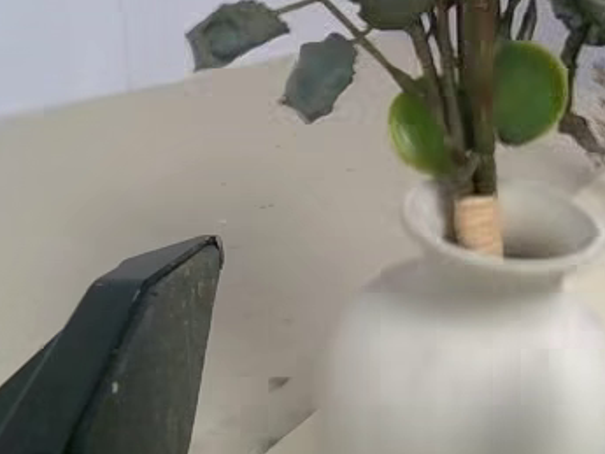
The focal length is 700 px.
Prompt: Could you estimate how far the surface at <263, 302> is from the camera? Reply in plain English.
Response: From the viewpoint of this photo, the surface at <263, 302> is 364 millimetres away.

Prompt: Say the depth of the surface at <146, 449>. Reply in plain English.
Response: In this image, the depth of the surface at <146, 449> is roughly 75 millimetres.

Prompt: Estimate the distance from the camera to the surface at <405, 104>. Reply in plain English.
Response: The surface at <405, 104> has a depth from the camera of 174 millimetres.

